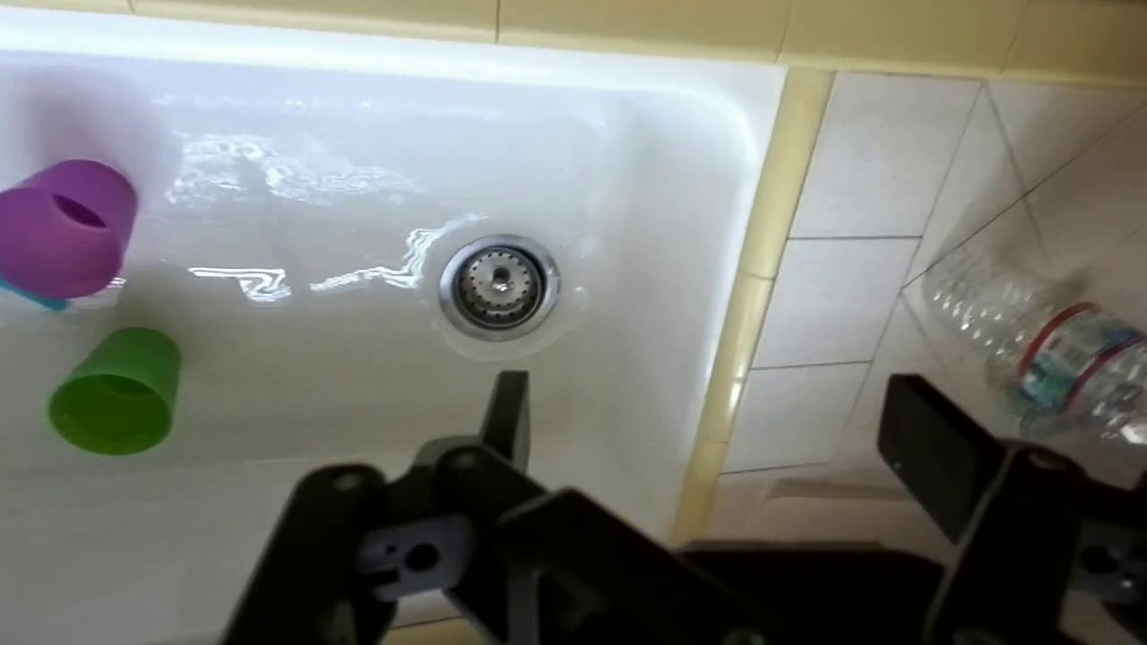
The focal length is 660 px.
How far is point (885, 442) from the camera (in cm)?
16.0
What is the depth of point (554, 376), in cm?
68.1
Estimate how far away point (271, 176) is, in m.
0.504
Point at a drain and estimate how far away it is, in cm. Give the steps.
Pixel: (499, 276)
Endpoints: (439, 287), (557, 287)
Apparent span = 557 - 439 = 118 px
Physical span ≈ 11.0 cm
Depth = focal length * physical span / apparent span = 660 * 11.0 / 118 = 61.5 cm
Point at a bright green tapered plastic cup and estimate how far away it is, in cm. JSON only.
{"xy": [113, 401], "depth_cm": 52.3}
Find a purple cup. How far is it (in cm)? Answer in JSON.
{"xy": [69, 249], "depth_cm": 47.1}
